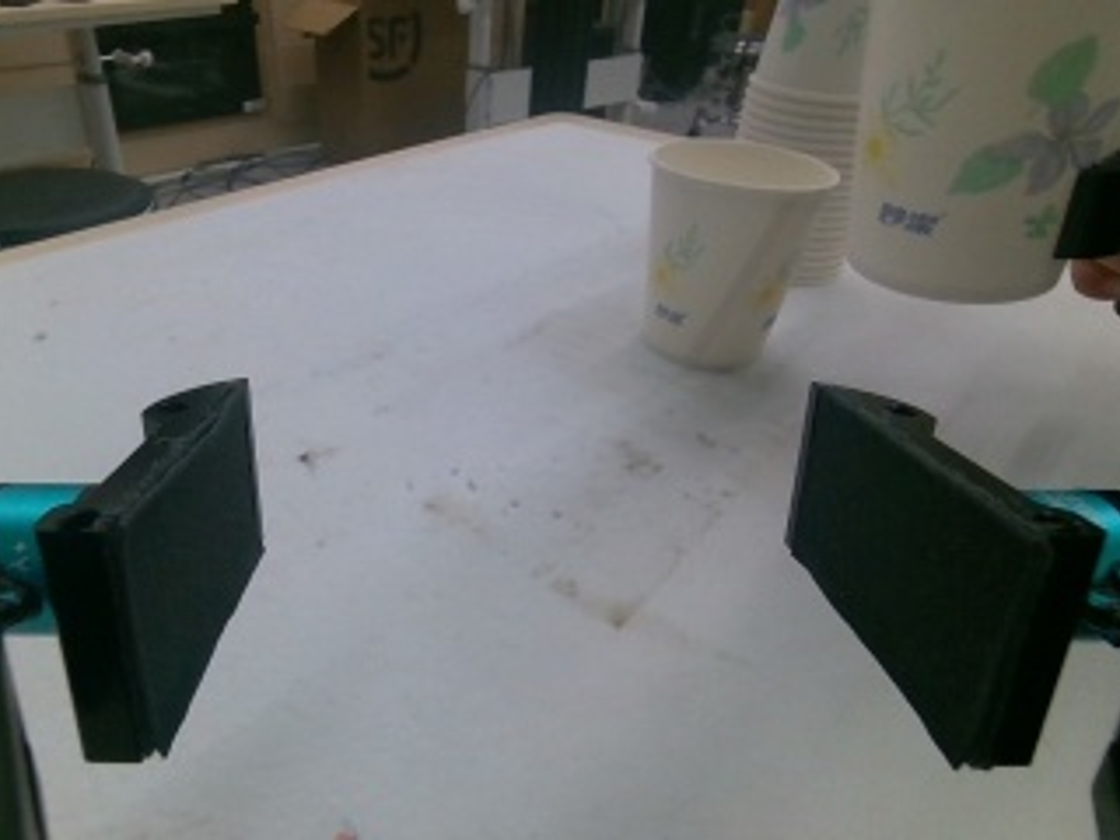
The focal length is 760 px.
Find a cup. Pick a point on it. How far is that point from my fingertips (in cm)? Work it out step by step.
Where the fingertips would meet: pixel (523, 469), depth ~ 11.4 cm
Cup: pixel (740, 190), depth ~ 27.7 cm
Ahead = object depth - fingertip depth = 27.7 - 11.4 = 16.3 cm
Right of the fingertips ~ 9.3 cm
Down from the fingertips ~ -9.1 cm
Straight-line distance = sqrt(ahead**2 + right**2 + down**2) = sqrt(16.3**2 + 9.3**2 + (-9.1)**2) = 20.9 cm
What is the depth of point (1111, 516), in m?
0.076
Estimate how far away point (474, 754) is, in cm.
17.5
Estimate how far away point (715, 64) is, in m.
3.301
